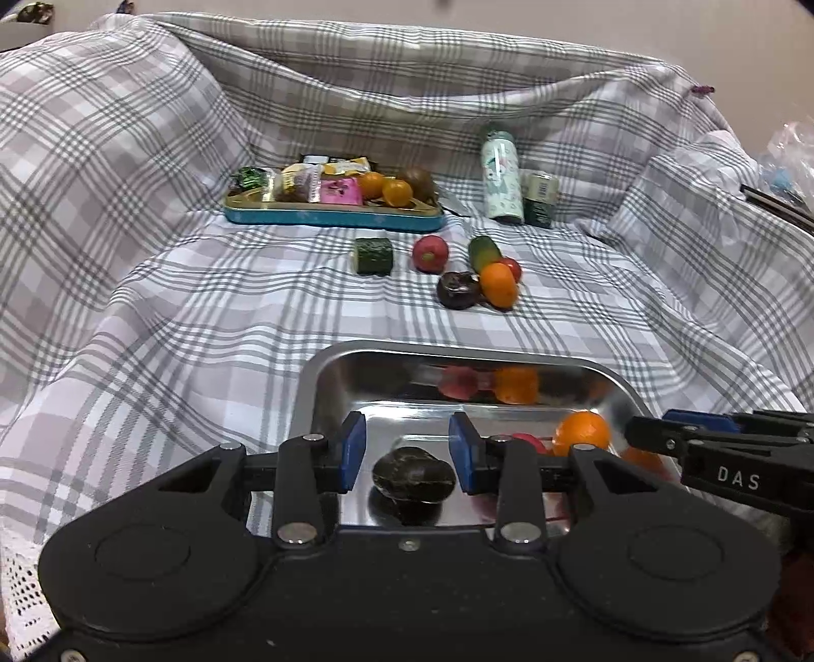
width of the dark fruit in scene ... 4.1 cm
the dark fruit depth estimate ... 18.5 cm
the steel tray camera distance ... 26.1 cm
